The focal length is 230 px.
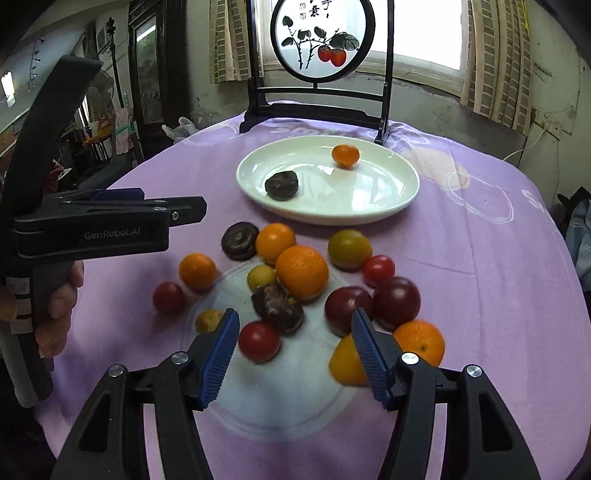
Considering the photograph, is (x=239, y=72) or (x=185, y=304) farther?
(x=239, y=72)

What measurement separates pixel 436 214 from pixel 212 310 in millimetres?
296

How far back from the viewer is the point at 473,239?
0.240 meters

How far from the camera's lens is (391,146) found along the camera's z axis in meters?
0.447

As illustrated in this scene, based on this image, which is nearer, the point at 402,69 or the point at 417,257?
the point at 417,257

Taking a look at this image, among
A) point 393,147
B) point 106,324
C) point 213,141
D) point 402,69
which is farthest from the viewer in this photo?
point 402,69

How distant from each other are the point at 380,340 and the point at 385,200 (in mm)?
239

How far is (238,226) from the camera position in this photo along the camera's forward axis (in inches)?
9.52

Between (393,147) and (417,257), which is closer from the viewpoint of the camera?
(417,257)

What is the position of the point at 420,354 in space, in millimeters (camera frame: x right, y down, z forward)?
(82, 73, 123)

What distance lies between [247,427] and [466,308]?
216 millimetres

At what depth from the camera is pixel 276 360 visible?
0.519 feet

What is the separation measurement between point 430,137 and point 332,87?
0.713 meters

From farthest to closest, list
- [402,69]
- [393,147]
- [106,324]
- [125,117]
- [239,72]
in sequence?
[125,117] > [239,72] > [402,69] > [393,147] > [106,324]

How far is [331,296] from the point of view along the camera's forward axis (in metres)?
0.167

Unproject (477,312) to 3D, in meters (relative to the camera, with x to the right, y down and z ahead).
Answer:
(0.178, 0.068, 0.169)

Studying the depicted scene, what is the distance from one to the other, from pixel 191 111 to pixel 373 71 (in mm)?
1245

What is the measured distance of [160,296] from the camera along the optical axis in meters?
0.174

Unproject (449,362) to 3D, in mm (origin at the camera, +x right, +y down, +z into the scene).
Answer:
(127, 98, 140)

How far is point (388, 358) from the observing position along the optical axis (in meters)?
0.074

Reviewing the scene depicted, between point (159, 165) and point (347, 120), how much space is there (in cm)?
43.2

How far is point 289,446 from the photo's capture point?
0.108m

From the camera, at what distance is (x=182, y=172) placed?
1.267 feet
